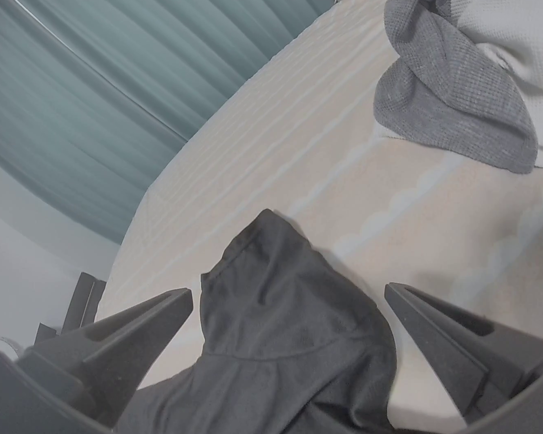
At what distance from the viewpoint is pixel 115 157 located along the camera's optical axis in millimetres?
1381

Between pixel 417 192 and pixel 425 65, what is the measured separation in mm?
104

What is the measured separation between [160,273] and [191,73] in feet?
3.937

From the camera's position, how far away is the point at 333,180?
207 mm

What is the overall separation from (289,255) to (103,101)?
1.659 metres

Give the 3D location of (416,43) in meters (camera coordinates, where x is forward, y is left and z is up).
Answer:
(0.116, -0.122, 0.141)

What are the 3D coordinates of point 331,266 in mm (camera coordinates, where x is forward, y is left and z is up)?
(167, -48, -41)

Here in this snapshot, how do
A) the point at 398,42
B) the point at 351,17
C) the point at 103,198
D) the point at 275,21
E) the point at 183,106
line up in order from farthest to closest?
the point at 103,198 > the point at 183,106 > the point at 275,21 > the point at 351,17 > the point at 398,42

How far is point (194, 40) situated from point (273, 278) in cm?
136.3

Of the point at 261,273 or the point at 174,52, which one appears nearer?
the point at 261,273

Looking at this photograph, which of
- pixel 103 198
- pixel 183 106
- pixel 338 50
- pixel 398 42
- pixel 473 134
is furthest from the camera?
pixel 103 198

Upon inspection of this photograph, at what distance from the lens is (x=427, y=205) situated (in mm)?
130

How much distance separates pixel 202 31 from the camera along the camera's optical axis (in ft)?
2.921

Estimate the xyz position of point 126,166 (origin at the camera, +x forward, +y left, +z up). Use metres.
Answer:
(1.453, 1.153, 0.362)

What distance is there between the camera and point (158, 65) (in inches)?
38.96

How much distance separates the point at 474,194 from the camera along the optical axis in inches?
4.22

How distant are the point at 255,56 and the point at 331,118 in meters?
1.141

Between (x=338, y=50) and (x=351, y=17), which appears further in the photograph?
(x=351, y=17)

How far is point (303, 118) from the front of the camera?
309 mm

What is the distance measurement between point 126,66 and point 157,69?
220mm

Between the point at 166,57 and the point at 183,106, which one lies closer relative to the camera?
the point at 166,57

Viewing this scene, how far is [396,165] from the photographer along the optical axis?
6.40 inches

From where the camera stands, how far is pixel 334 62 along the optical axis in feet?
1.093
